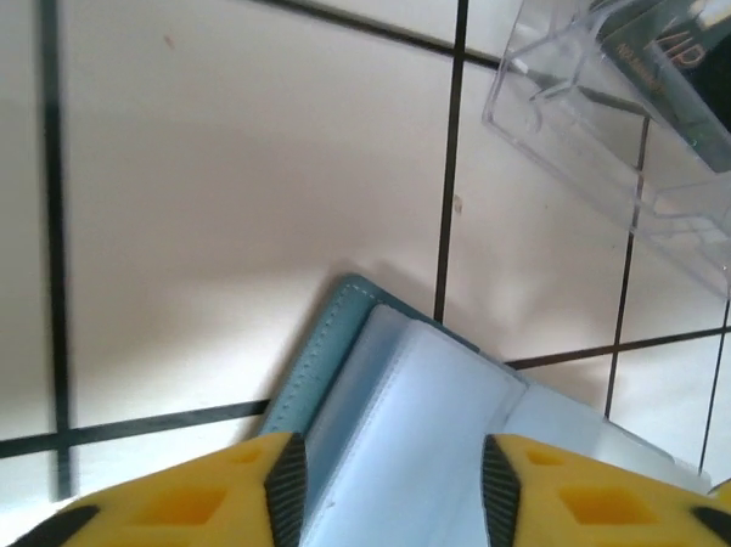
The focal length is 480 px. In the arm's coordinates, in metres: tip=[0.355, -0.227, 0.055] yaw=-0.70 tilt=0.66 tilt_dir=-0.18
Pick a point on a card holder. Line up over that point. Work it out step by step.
Card holder: at (420, 423)
Where the gripper would land: (306, 388)
Gap right in the picture ≈ 0.029 m
Gap up in the picture ≈ -0.012 m
Picture right, in the arm's axes = (cos(yaw), sin(yaw)) = (cos(-0.70), sin(-0.70)) = (0.765, -0.644)
Picture up, in the arm's axes = (-sin(yaw), cos(yaw)) = (0.644, 0.765)
Move = gap right × picture right + gap up × picture up = 0.029 × (0.765, -0.644) + (-0.012) × (0.644, 0.765) = (0.014, -0.028) m
Target = tip + move = (0.355, -0.227) + (0.014, -0.028) = (0.369, -0.255) m
Distance to move = √(0.014² + (-0.028)²) = 0.031 m
Lined up already (within 0.02 m)? 0.031 ≥ 0.02, so no
